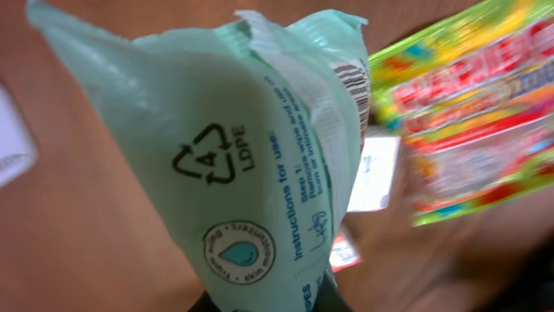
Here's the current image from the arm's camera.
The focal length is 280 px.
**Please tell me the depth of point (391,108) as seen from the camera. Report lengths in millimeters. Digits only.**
218

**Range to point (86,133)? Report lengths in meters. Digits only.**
0.264

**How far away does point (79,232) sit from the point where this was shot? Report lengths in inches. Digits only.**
13.8

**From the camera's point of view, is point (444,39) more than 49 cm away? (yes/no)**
No.

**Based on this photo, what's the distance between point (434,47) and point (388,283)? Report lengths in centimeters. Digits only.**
18.6

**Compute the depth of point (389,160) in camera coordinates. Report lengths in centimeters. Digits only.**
24.0

